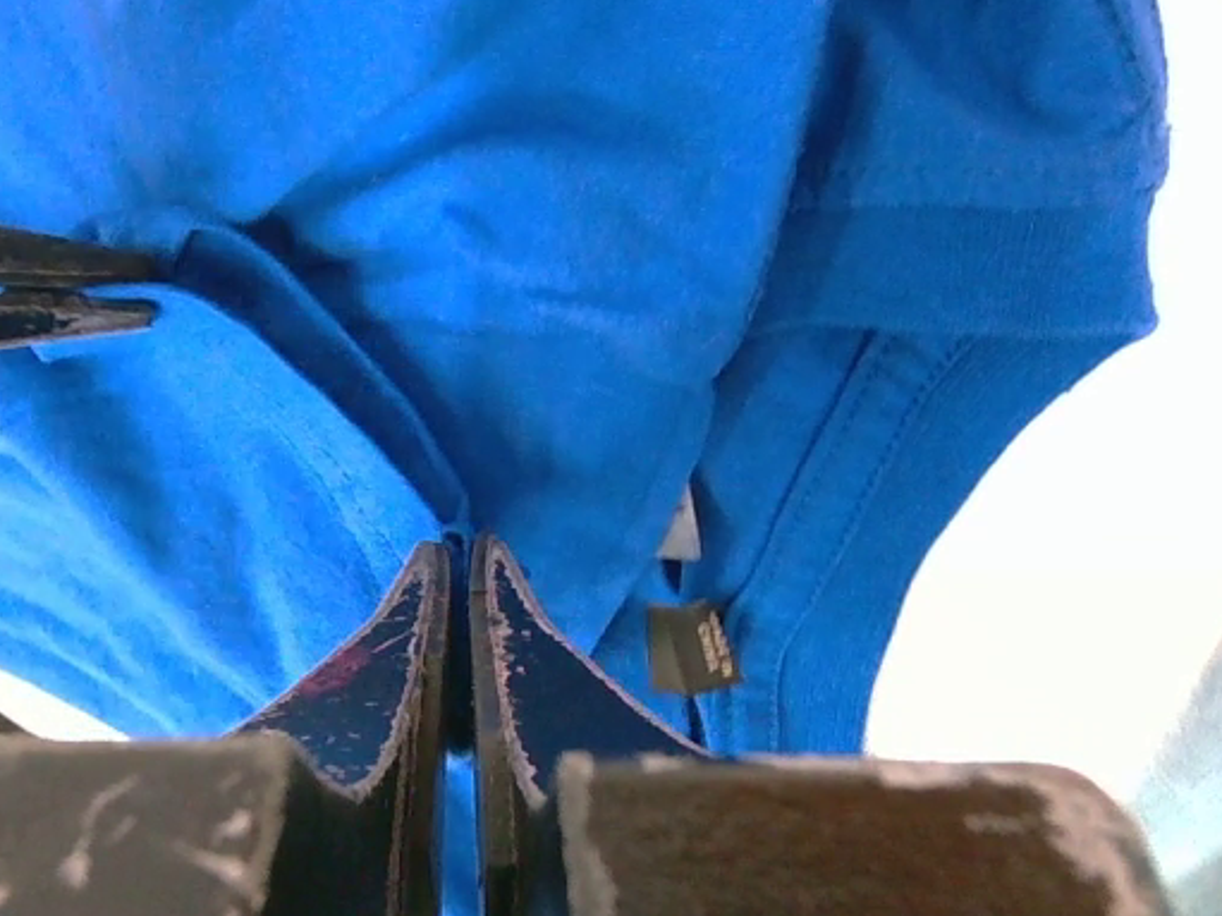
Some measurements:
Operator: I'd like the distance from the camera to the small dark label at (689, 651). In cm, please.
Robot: Estimated at 15 centimeters.
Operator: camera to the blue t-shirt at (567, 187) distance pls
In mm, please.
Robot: Roughly 127 millimeters from the viewpoint.
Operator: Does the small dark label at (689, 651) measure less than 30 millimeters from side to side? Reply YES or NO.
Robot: YES
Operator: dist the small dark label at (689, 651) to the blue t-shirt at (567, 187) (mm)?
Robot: Approximately 76 millimeters.
